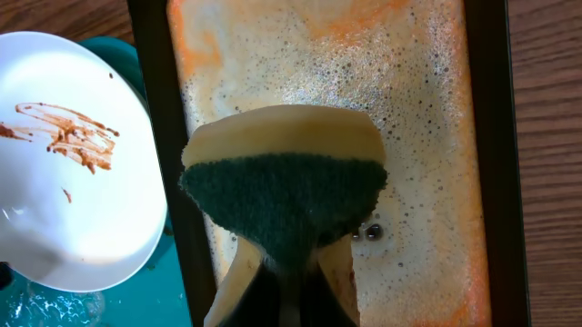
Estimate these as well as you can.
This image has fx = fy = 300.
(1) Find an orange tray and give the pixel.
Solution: (399, 109)
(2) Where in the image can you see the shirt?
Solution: No shirt in view
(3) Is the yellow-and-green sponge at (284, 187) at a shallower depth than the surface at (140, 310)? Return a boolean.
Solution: True
